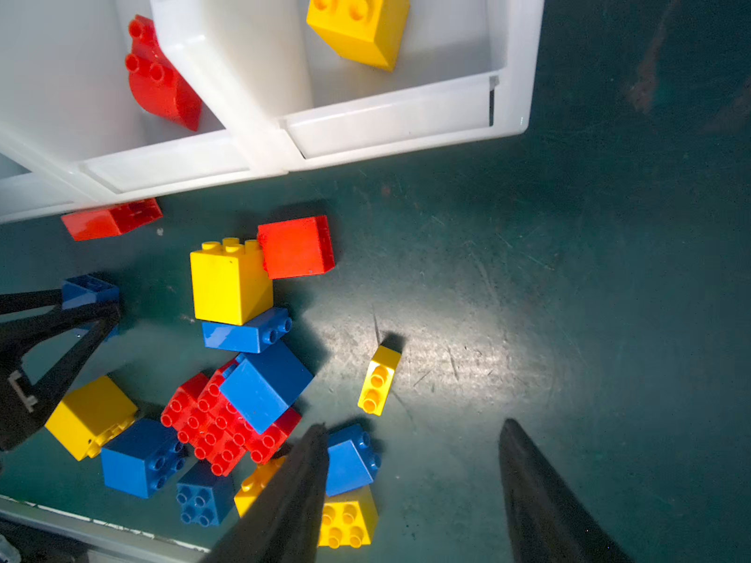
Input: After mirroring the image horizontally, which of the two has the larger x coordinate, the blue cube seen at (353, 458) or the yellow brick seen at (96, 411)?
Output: the yellow brick
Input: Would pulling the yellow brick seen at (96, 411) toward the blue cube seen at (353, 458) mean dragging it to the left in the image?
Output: no
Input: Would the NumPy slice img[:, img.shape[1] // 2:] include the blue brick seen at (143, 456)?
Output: no
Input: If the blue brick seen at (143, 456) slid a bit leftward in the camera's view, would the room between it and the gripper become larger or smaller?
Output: larger
